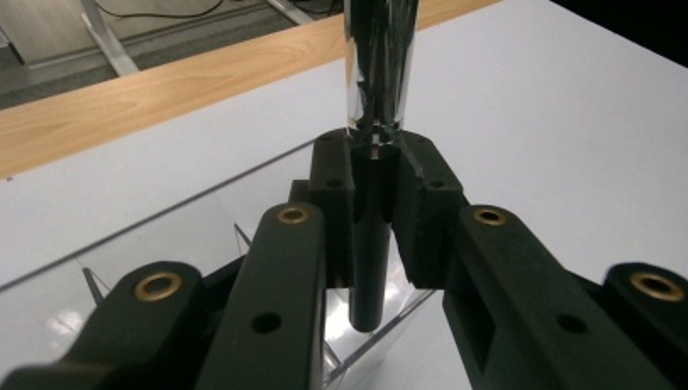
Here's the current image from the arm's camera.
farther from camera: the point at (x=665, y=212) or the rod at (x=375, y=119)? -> Looks like the point at (x=665, y=212).
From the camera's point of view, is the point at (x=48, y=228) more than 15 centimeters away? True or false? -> True.
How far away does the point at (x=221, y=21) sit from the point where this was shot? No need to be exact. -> About 167 centimeters from the camera.
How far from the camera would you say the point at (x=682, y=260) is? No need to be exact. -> Around 24 centimeters.
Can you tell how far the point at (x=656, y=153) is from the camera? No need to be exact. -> Approximately 31 centimeters.
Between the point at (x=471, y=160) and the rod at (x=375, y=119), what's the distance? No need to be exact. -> ~20 centimeters
